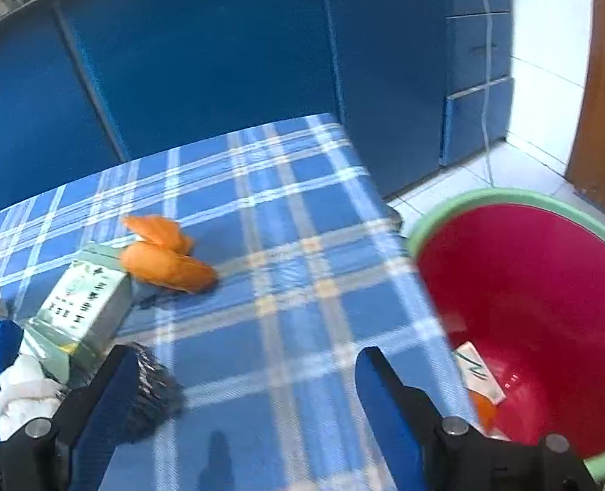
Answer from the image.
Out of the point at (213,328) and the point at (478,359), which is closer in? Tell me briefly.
The point at (213,328) sits closer.
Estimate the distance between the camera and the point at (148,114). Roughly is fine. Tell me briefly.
58 cm or so.
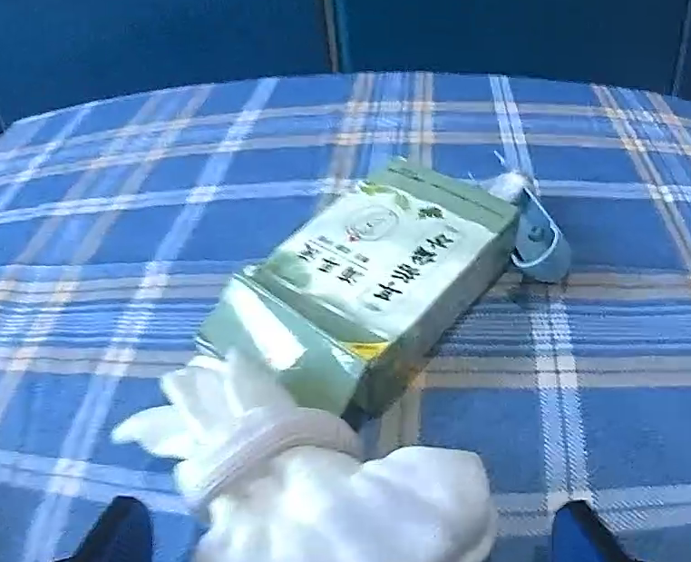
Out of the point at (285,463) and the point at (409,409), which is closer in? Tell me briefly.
The point at (285,463) sits closer.
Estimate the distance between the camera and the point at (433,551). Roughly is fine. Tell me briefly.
10 cm or so.
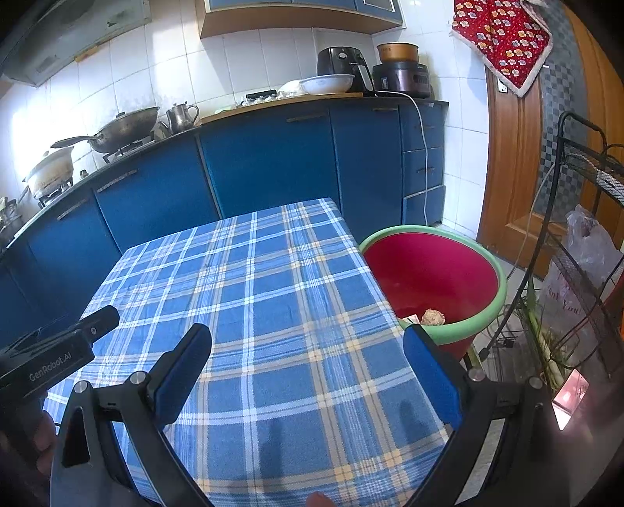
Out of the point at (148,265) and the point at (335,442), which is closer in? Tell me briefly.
The point at (335,442) sits closer.
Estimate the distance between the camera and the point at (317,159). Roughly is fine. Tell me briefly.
81 cm or so.
